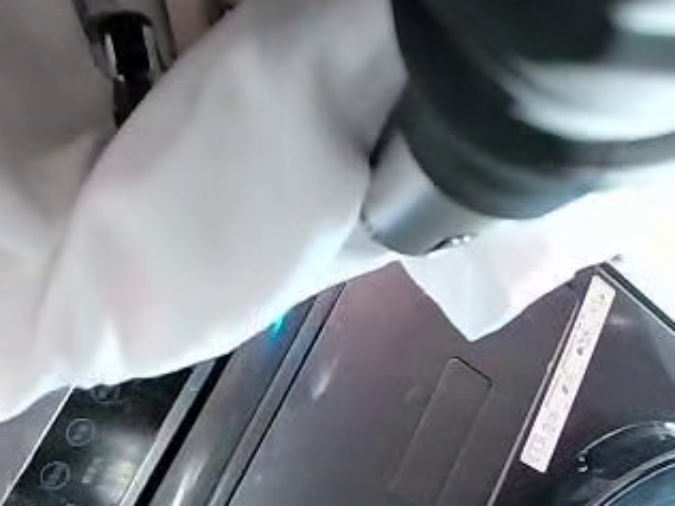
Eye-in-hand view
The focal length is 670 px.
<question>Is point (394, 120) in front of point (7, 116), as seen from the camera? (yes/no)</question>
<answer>Yes.</answer>
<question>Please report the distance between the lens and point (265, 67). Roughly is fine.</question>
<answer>Roughly 4 in from the viewpoint.</answer>
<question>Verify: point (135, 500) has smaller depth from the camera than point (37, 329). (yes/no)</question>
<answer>No.</answer>
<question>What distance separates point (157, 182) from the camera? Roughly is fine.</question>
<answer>I'd estimate 4 in.</answer>
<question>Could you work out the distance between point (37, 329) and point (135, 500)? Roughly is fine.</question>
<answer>Somewhere around 10 in.</answer>
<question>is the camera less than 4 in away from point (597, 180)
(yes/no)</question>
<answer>Yes.</answer>
